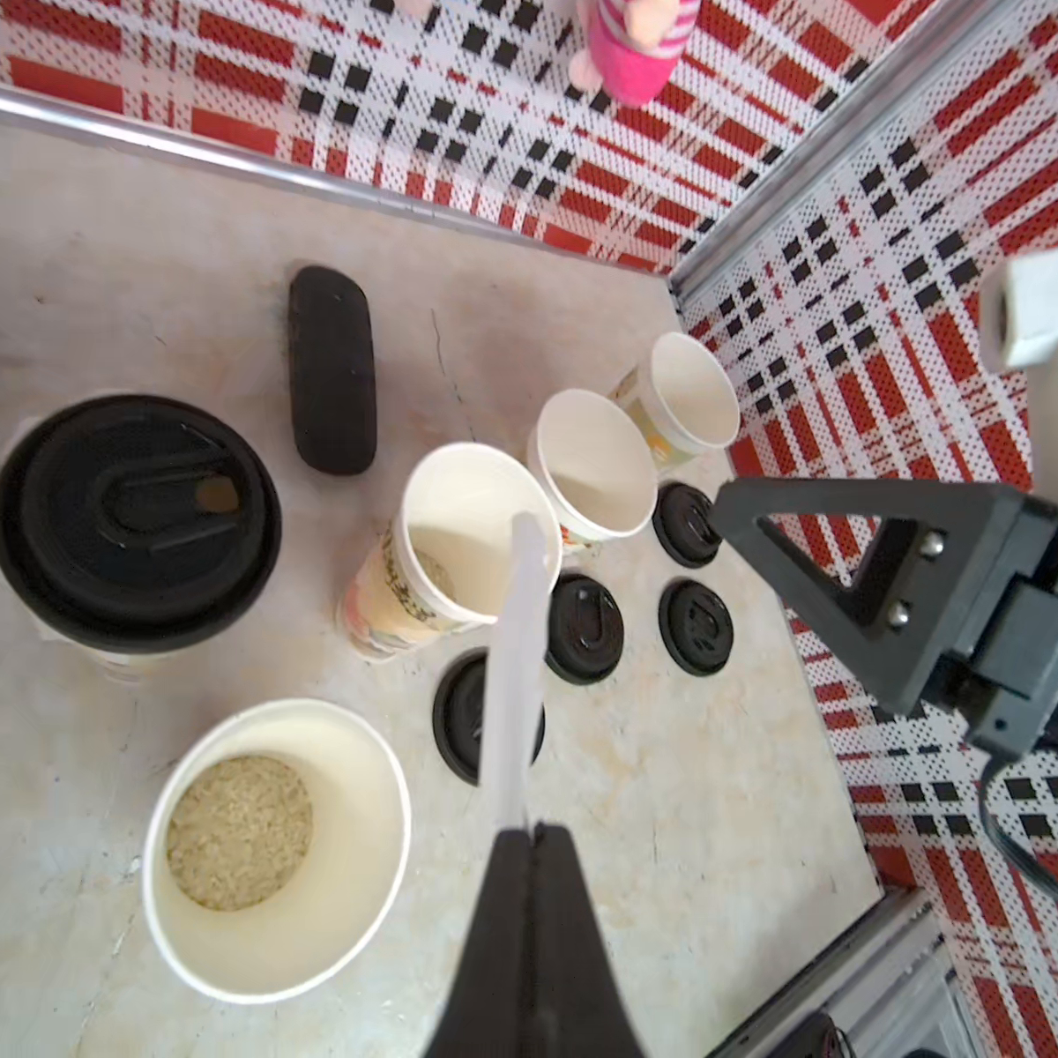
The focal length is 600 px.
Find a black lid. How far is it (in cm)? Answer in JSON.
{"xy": [134, 501], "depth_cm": 20.4}
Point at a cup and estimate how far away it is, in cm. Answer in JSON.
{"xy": [428, 585], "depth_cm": 26.7}
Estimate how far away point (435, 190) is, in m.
0.626
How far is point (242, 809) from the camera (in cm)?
29.2
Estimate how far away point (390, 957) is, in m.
0.358
